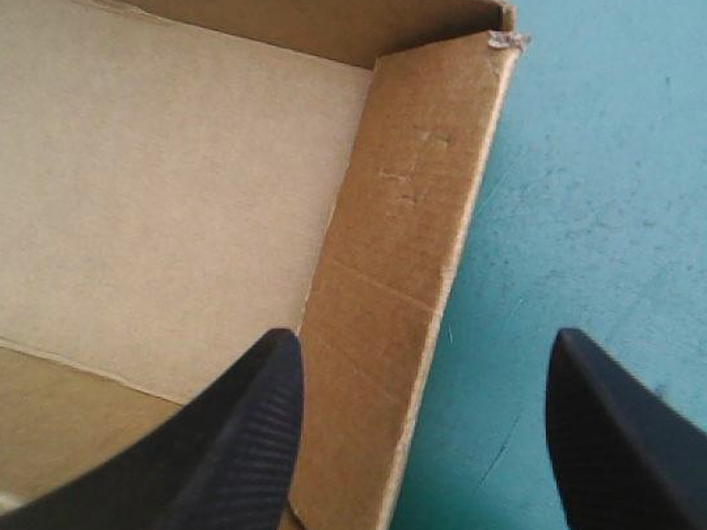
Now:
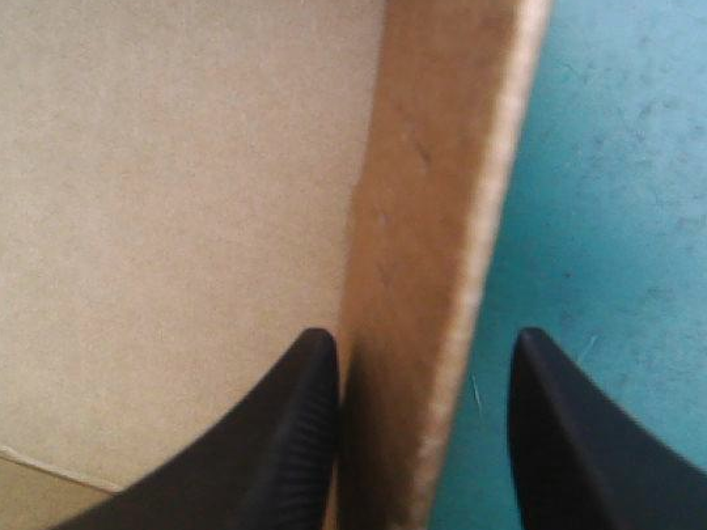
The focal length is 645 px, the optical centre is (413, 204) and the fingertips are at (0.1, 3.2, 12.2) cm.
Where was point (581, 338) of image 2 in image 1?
[514, 300]
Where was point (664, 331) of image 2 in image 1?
[560, 295]
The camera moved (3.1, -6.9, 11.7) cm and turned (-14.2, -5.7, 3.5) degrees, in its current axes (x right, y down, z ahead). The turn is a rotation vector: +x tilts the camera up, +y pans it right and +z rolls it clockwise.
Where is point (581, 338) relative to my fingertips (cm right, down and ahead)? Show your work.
Same point in image 1: (514, 300)
Lens distortion: small
Corrected for the turn = (514, 300) rotated by (14.2, 5.7, -3.5) degrees = (581, 131)
Disparity in y = 131 - 338 = -207 px
Pixels from centre = 131 - 204 = -73 px
Depth = (focal length * move down - pixels from centre * move ahead) / disparity = (645 * (-6.9) - (-73) * 11.7) / (-207) = (-4450.5 - (-854.1)) / (-207) = -3596.4 / (-207) = 17.4 cm
Right of the camera = (x - centre x) * depth / focal length = (581 - 413) * 17.4 / 645 = 4.5 cm
Down from the camera = (y - centre y) * depth / focal length = (338 - 204) * 17.4 / 645 = 3.6 cm
Offset = (right, down, depth) - fingertips = (4.5, 3.6, 17.4) - (0.1, 3.2, 12.2) = (4.4, 0.4, 5.2) cm
Would closing now pinch that exact spot? no
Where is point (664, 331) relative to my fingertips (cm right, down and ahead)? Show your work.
Same point in image 1: (560, 295)
Lens distortion: small
Corrected for the turn = (560, 295) rotated by (14.2, 5.7, -3.5) degrees = (630, 123)
Disparity in y = 123 - 331 = -208 px
Pixels from centre = 123 - 204 = -81 px
Depth = (focal length * move down - pixels from centre * move ahead) / disparity = (645 * (-6.9) - (-81) * 11.7) / (-208) = (-4450.5 - (-947.7)) / (-208) = -3502.8 / (-208) = 16.8 cm
Right of the camera = (x - centre x) * depth / focal length = (664 - 413) * 16.8 / 645 = 6.5 cm
Down from the camera = (y - centre y) * depth / focal length = (331 - 204) * 16.8 / 645 = 3.3 cm
Offset = (right, down, depth) - fingertips = (6.5, 3.3, 16.8) - (0.1, 3.2, 12.2) = (6.4, 0.1, 4.6) cm
Would closing now pinch that exact spot? no
